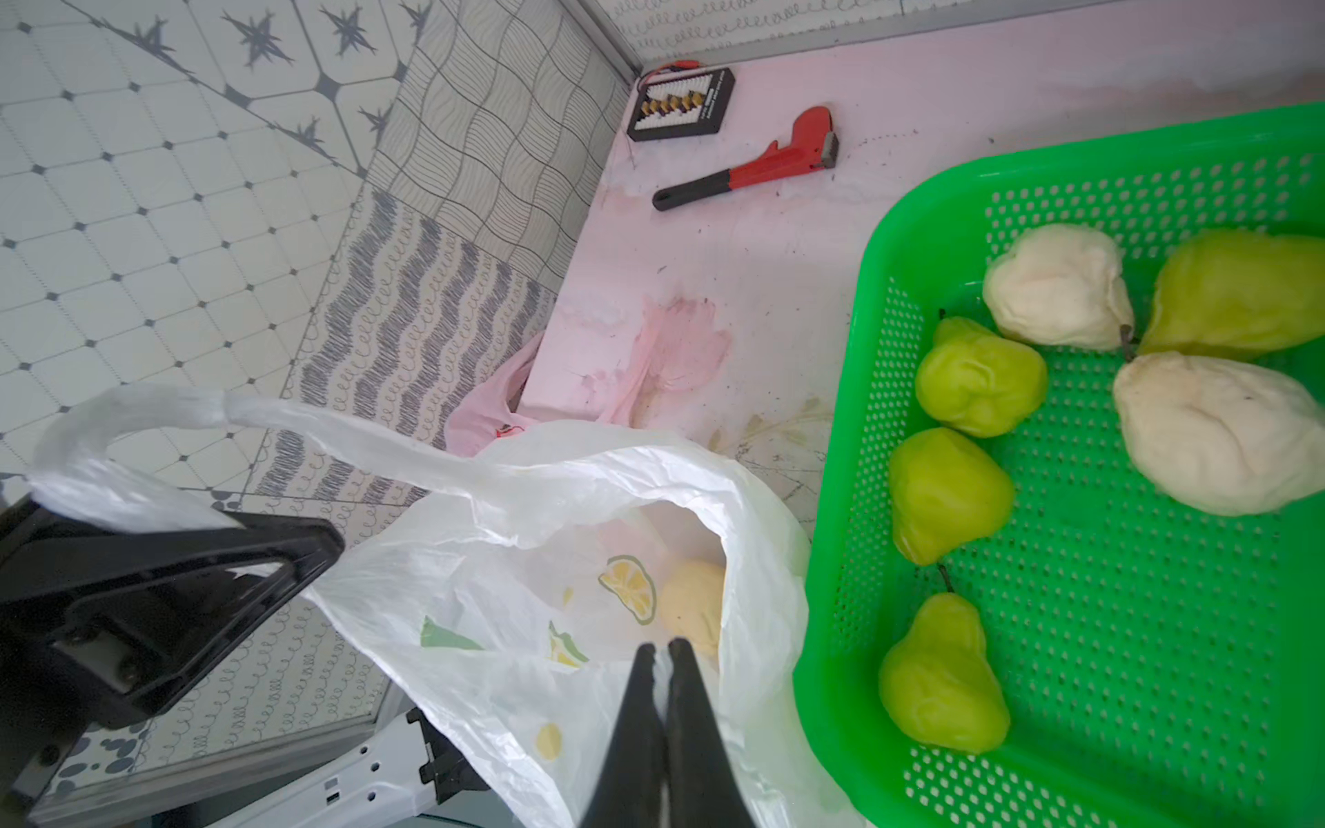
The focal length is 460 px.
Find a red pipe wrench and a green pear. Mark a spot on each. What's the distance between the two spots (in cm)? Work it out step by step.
Red pipe wrench: at (811, 150), depth ≈ 45.6 cm
Green pear: at (940, 691), depth ≈ 27.5 cm
Gap across the image ≈ 39.2 cm
Depth gap = 45.6 - 27.5 = 18.1 cm
Distance = √(gap across the image² + depth gap²) = √(39.2² + 18.1²) = 43.2 cm
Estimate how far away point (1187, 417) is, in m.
0.240
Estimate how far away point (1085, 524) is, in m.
0.299
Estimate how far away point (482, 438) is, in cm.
63.6
